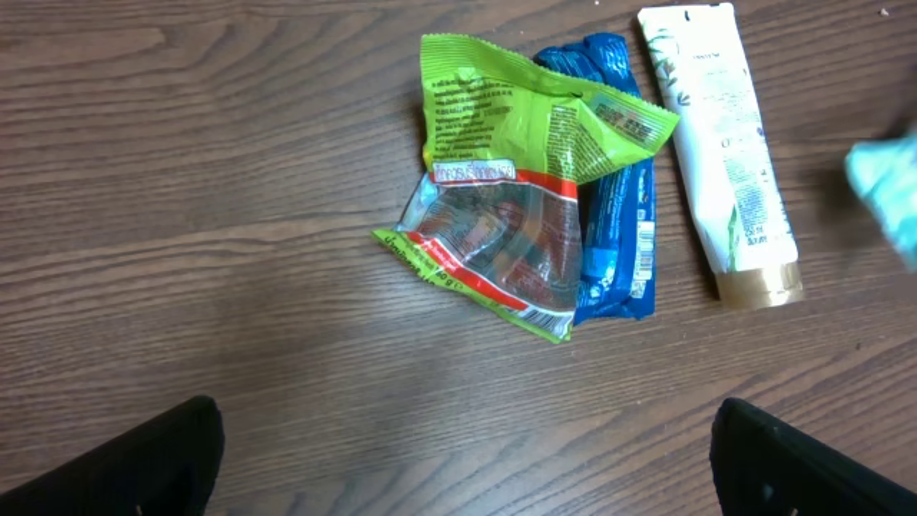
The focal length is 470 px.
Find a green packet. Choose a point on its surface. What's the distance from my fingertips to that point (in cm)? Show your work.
Where the fingertips would meet: pixel (455, 424), depth ≈ 9.5 cm
Green packet: pixel (536, 129), depth ≈ 24.6 cm
Forward = object depth − fingertip depth = 24.6 − 9.5 = 15.1 cm
Right of the fingertips ≈ 4.1 cm
Down from the fingertips ≈ -10.2 cm
Distance = √(forward² + right² + down²) = √(15.1² + 4.1² + (-10.2)²) = 18.7 cm
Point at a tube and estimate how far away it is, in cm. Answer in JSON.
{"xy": [689, 30], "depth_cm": 31.7}
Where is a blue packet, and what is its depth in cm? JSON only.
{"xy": [619, 241], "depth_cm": 28.0}
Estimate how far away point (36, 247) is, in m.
0.257
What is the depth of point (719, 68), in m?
0.311
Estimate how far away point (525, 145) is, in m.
0.250
